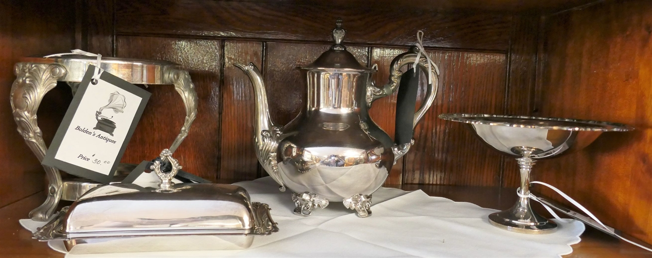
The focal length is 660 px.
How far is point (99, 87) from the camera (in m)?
0.726
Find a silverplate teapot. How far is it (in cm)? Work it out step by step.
Position in the image: (338, 129)
Edges: (280, 188), (422, 49)
Apparent size = √((422 − 280)² + (188 − 49)²) = 199 px
Real size ≈ 23.5 cm
Distance = focal length × real size ÷ apparent size = 660 × 23.5 ÷ 199 = 77.9 cm
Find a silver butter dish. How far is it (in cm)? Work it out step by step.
Position in the image: (160, 218)
Edges: (32, 236), (269, 214)
Apparent size = √((269 − 32)² + (236 − 214)²) = 238 px
Real size ≈ 23.4 cm
Distance = focal length × real size ÷ apparent size = 660 × 23.4 ÷ 238 = 64.9 cm
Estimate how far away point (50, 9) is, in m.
0.852
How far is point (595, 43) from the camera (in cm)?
79.9
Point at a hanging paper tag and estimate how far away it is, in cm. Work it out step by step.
Position in the image: (97, 126)
Edges: (70, 173), (123, 81)
Apparent size = √((123 − 70)² + (173 − 81)²) = 106 px
Real size ≈ 11.9 cm
Distance = focal length × real size ÷ apparent size = 660 × 11.9 ÷ 106 = 74.1 cm
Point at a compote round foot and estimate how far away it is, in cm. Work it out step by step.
Position in the image: (522, 221)
Edges: (489, 216), (556, 227)
Apparent size = √((556 − 489)² + (227 − 216)²) = 68 px
Real size ≈ 7.8 cm
Distance = focal length × real size ÷ apparent size = 660 × 7.8 ÷ 68 = 75.7 cm
